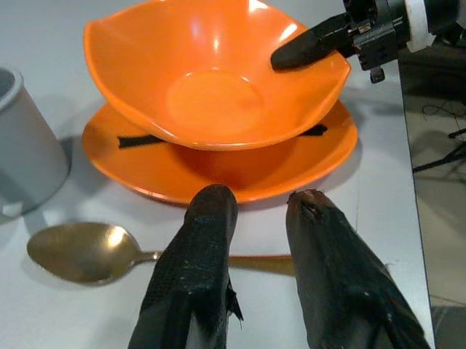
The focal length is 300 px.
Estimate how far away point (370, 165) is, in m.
0.235
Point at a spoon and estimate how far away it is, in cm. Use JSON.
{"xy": [84, 250], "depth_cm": 18.4}
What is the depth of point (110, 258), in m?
0.183
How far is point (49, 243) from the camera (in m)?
0.187
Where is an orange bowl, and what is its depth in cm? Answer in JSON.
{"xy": [219, 87], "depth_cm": 28.5}
